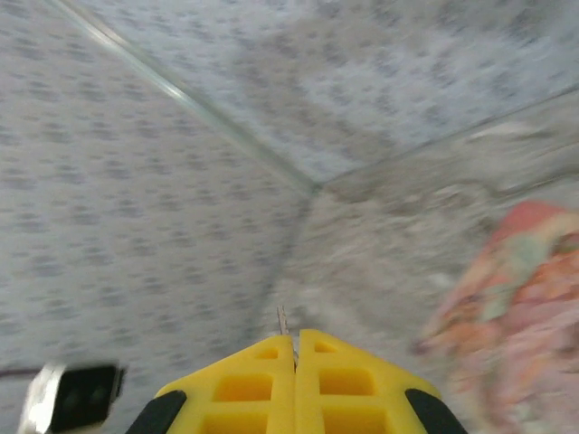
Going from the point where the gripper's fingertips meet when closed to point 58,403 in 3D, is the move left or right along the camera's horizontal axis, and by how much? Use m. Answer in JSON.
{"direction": "left", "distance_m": 0.144}

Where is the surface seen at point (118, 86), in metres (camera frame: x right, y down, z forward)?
(-0.381, -0.291, 0.777)

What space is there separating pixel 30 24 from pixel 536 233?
3.056 ft

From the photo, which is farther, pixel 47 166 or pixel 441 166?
pixel 47 166

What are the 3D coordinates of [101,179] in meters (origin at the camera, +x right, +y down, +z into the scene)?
(-0.396, -0.080, 0.737)

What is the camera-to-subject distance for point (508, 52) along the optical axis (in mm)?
459

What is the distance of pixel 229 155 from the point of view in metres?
0.889

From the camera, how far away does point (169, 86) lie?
820 millimetres

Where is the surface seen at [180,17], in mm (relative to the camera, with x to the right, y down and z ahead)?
(-206, -373, 653)

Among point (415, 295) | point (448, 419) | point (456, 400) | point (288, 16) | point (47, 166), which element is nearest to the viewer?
point (448, 419)

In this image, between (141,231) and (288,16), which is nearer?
(288,16)

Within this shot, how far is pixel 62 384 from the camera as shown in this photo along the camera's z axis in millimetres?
218

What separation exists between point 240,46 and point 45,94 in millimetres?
409

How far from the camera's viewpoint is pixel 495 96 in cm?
52.0

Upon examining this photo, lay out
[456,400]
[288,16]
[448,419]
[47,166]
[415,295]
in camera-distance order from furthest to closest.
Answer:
[47,166], [288,16], [415,295], [456,400], [448,419]

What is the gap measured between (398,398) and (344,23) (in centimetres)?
57.0

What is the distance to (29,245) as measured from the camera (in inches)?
25.96

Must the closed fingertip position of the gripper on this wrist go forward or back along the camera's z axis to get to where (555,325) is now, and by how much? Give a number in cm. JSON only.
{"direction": "forward", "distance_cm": 15.2}

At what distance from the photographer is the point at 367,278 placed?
1.871 feet

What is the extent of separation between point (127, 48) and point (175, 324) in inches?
24.39

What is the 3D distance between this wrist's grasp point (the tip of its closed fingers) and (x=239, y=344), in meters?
0.780

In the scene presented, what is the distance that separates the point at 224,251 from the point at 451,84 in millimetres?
587

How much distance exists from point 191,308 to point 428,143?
605mm

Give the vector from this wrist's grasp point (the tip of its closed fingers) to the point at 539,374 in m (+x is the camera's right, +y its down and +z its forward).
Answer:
(0.167, 0.071, 0.143)

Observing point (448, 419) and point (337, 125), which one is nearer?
point (448, 419)

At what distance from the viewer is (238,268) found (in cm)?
86.1

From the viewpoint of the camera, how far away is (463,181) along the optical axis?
1.693ft
